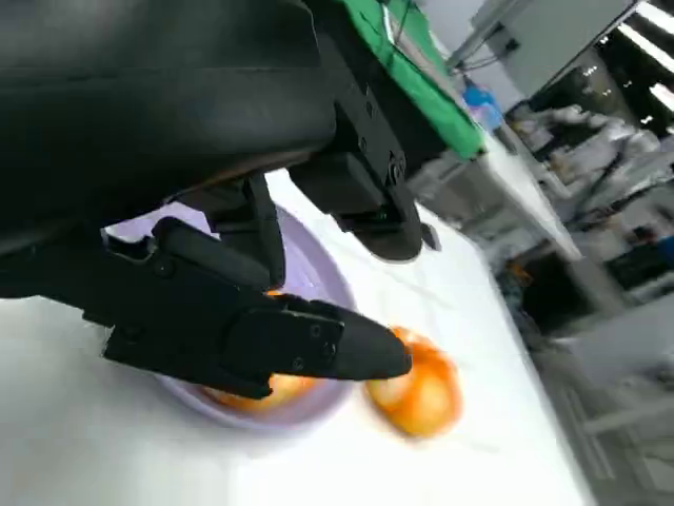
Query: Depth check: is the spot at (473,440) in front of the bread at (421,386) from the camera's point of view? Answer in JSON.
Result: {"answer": false}
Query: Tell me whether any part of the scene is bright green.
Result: Yes, there is a bright green surface near the top of the photo.
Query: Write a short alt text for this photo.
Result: Black robot gripper above a white tabletop
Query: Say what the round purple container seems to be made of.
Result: Probably plastic
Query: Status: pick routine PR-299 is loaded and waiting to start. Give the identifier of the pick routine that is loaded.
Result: PR-299
